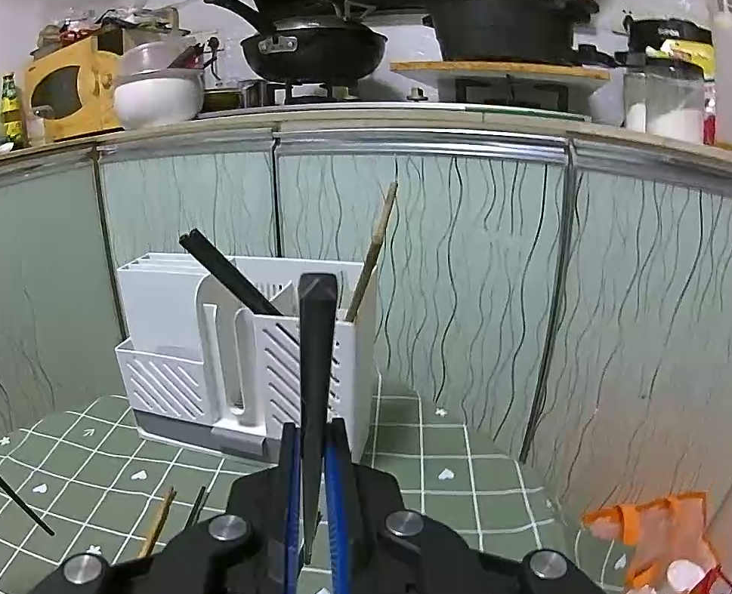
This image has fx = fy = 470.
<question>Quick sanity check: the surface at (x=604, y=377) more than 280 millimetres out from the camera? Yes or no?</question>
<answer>yes</answer>
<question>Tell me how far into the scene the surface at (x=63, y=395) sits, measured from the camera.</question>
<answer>About 84.0 centimetres from the camera.</answer>
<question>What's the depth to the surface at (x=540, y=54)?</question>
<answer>That's 72.2 centimetres.</answer>
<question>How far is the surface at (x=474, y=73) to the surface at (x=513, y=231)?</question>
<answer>Roughly 34.9 centimetres.</answer>
